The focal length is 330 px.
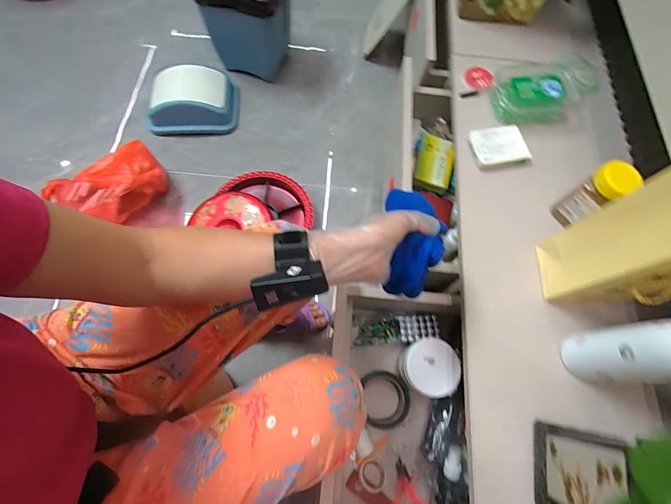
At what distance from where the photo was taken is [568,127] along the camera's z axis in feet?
2.160

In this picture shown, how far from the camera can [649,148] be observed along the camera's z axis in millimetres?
646

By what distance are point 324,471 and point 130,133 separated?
1.133 m

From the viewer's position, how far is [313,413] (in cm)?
32.2

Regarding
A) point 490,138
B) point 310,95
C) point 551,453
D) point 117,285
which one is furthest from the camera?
point 310,95

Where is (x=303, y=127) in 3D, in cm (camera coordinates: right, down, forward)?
(-10.8, -41.1, 109.2)

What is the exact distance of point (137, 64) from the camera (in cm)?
125.9

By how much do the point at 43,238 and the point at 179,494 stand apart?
0.261 meters

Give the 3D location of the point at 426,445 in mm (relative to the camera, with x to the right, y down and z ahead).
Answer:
(163, 347, 590)

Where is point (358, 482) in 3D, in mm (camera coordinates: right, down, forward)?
(41, 411, 588)

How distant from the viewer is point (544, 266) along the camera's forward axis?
543mm

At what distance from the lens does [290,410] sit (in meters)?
0.324

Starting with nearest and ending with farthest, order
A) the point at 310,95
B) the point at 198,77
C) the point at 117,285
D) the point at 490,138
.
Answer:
the point at 117,285, the point at 490,138, the point at 198,77, the point at 310,95

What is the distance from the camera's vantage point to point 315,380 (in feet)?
1.129

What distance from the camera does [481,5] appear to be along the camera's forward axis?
798mm

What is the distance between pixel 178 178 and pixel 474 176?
83.3 centimetres

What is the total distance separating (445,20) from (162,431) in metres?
1.218

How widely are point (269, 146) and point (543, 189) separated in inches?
30.76

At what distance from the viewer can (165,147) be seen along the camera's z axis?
1047 mm

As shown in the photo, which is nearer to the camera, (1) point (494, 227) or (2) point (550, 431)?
(2) point (550, 431)

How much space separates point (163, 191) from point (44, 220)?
80.1 cm

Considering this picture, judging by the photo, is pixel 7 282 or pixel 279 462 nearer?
pixel 7 282

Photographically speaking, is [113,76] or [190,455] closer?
[190,455]
